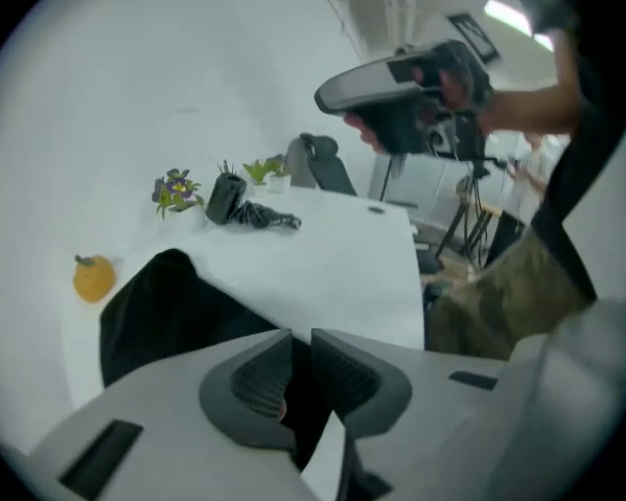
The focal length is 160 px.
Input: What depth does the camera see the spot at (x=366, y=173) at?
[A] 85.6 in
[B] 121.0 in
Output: A
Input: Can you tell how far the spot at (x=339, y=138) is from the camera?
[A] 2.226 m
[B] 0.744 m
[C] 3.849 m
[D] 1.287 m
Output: D
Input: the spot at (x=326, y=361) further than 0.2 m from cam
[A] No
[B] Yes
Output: A
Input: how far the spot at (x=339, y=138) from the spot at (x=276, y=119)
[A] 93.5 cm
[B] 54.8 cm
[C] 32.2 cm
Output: A
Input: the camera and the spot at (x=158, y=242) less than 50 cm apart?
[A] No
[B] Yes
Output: B
